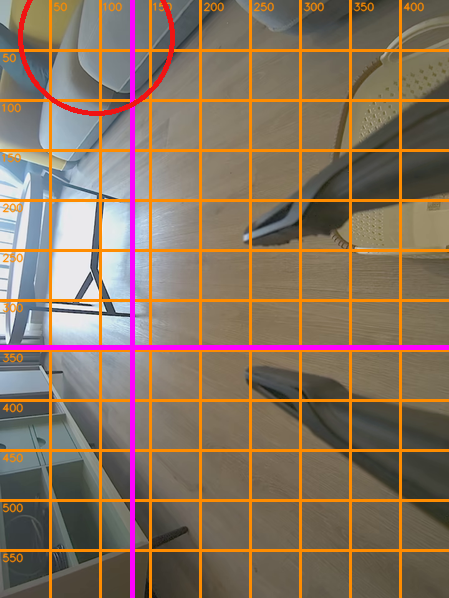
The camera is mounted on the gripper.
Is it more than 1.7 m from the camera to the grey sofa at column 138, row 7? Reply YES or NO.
NO
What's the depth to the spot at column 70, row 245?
2.56 m
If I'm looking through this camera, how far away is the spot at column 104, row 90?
1.60 m
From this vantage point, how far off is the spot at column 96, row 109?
1.70 m
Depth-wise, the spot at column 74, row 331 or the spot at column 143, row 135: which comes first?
the spot at column 143, row 135
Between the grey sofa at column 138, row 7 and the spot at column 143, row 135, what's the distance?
0.54 m
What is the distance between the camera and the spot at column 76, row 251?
2.37 m
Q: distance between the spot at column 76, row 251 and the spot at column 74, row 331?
0.64 m
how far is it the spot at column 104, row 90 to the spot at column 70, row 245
1.36 m
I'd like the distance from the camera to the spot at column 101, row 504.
1.09 m
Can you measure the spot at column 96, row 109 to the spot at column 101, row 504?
1.97 m
